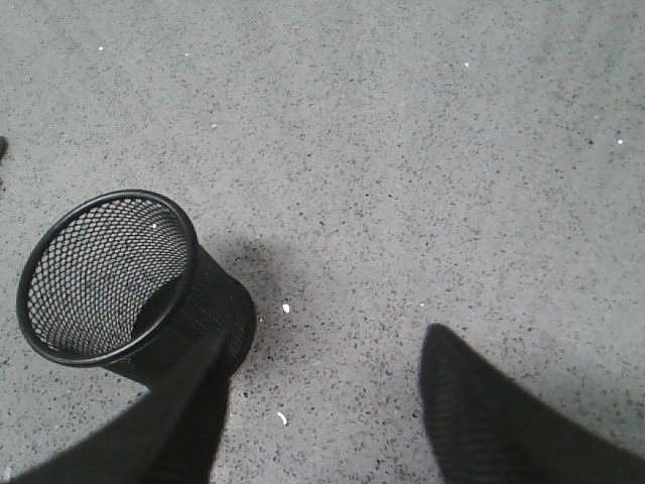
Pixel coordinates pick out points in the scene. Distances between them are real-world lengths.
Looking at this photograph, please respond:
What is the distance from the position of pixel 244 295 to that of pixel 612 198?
0.233 meters

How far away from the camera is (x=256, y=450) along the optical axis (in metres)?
0.272

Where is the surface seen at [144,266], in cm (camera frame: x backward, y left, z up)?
(-30.6, 11.2, -2.2)

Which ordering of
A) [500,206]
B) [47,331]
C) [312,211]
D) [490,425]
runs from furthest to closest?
1. [312,211]
2. [500,206]
3. [47,331]
4. [490,425]

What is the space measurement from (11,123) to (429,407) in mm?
481

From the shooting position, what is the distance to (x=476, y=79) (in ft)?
1.222

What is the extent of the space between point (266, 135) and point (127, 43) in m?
0.201

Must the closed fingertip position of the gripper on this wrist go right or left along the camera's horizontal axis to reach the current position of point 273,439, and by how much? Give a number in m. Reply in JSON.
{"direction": "left", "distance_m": 0.030}

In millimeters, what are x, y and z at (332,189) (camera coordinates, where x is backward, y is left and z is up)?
(-349, -4, 30)

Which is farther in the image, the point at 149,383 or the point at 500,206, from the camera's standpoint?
the point at 500,206

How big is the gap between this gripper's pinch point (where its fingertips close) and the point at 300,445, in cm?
17.5

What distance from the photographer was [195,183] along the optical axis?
0.375 metres

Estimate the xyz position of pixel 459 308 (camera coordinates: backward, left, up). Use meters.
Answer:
(-0.290, -0.078, -0.045)

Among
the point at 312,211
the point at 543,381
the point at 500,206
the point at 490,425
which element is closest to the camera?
the point at 490,425

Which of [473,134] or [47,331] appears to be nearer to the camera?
[47,331]

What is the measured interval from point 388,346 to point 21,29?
0.514m

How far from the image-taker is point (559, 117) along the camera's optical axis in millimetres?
340

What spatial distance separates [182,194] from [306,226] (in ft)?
0.340

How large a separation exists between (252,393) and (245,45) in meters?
0.304

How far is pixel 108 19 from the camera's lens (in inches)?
19.83

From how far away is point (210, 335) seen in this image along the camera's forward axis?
0.359 feet

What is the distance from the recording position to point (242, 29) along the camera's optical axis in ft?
1.495

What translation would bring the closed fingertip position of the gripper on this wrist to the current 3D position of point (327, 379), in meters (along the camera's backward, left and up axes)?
(-0.167, 0.000, -0.053)

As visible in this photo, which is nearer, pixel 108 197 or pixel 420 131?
pixel 108 197

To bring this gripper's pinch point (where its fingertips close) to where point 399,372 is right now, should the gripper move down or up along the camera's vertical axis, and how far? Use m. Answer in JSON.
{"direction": "down", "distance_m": 0.048}

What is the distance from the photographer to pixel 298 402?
28.1cm

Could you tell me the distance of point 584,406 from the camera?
0.829 feet
